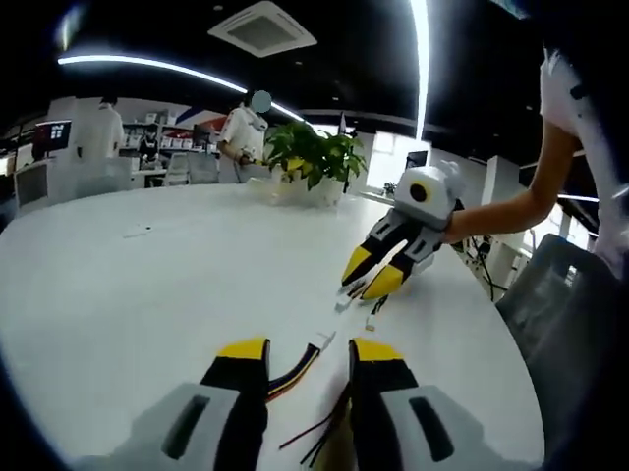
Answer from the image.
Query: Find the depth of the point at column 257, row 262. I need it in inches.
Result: 10.3 in.
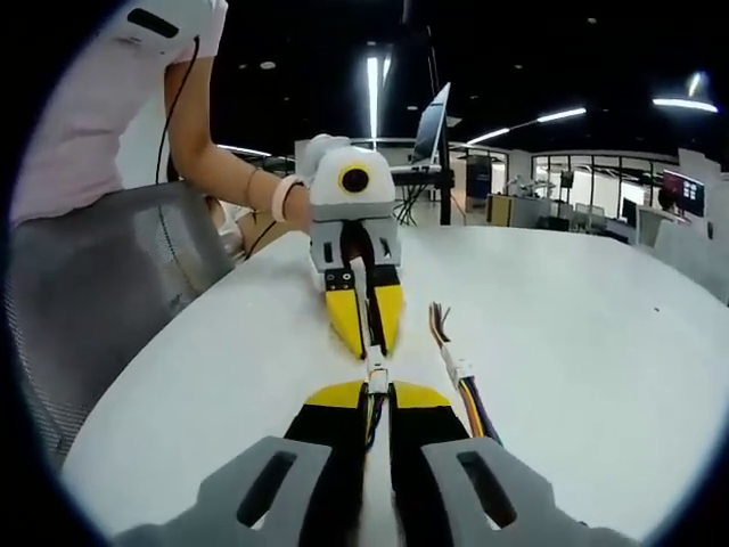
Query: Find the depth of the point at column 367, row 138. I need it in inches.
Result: 217.4 in.
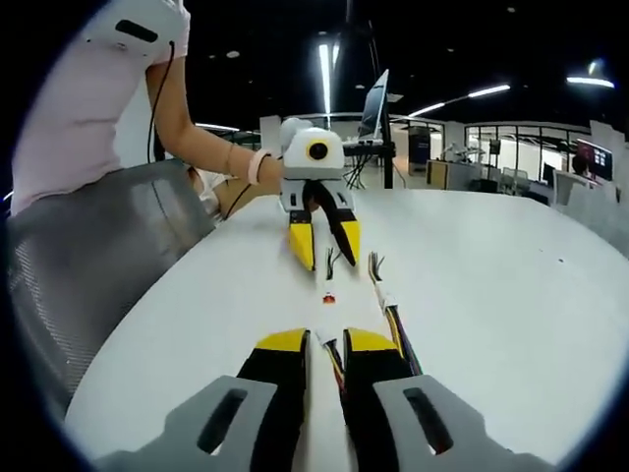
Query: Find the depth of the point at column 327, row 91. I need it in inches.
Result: 157.4 in.
